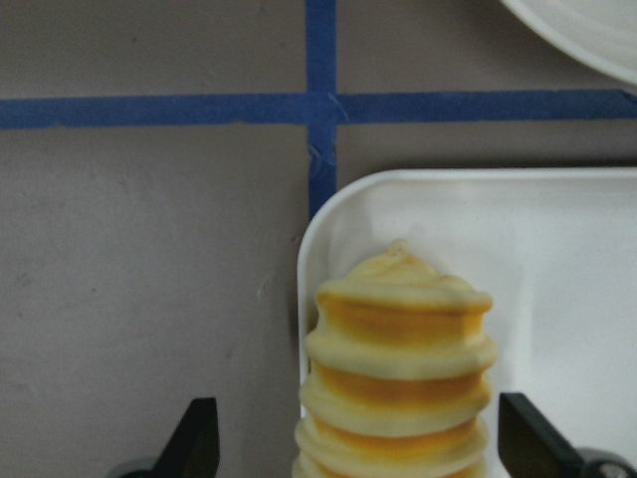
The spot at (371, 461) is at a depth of 13.7 centimeters.
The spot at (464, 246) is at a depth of 16.7 centimeters.
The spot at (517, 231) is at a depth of 16.5 centimeters.
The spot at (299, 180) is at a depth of 16.4 centimeters.
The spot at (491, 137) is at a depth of 16.0 centimeters.
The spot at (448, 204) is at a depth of 16.2 centimeters.
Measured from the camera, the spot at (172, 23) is 15.1 centimeters away.
